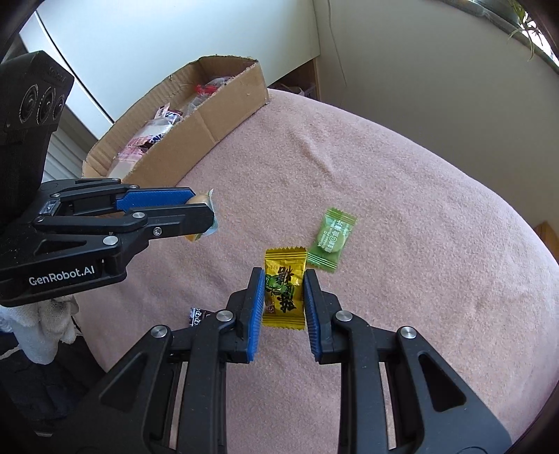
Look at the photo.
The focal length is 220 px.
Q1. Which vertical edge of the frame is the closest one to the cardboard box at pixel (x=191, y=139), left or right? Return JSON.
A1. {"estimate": "left"}

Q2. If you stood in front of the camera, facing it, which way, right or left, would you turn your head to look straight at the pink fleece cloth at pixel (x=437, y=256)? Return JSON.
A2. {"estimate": "left"}

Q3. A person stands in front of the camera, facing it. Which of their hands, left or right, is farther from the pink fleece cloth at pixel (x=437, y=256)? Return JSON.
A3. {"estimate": "right"}

